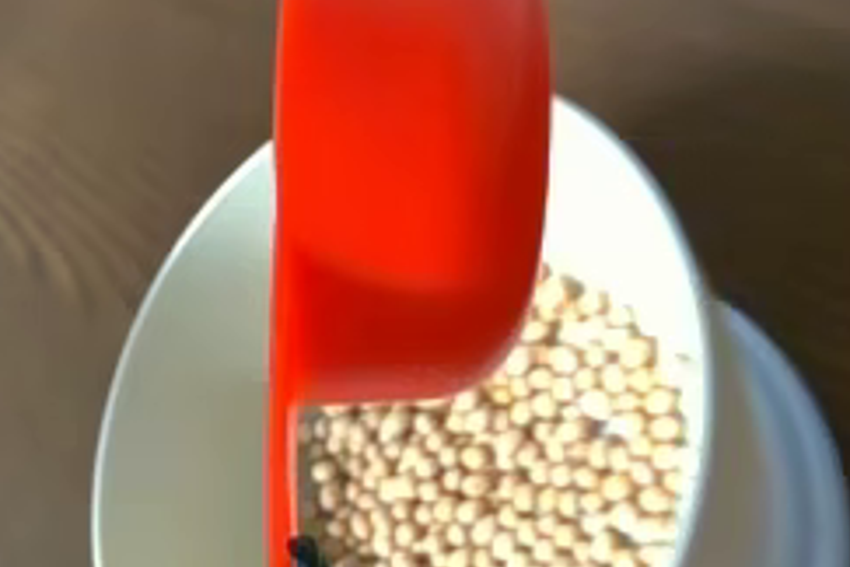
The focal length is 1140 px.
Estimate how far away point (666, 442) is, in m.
0.260
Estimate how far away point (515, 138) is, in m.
0.111
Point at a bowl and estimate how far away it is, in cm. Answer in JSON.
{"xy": [187, 411], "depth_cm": 31.5}
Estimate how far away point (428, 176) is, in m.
0.108
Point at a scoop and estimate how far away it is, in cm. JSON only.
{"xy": [411, 22], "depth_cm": 11.0}
